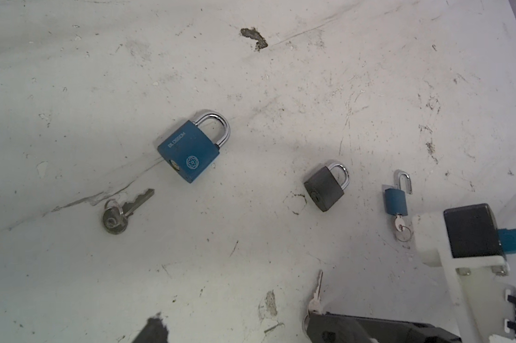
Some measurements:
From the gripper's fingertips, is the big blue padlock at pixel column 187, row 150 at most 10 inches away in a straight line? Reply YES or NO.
YES
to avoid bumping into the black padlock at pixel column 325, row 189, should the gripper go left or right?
Left
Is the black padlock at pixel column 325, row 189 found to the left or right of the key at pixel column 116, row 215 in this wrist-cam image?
Right
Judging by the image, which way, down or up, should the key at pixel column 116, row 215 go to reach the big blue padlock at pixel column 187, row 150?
Up
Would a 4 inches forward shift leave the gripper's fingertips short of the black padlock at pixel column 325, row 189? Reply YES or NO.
YES
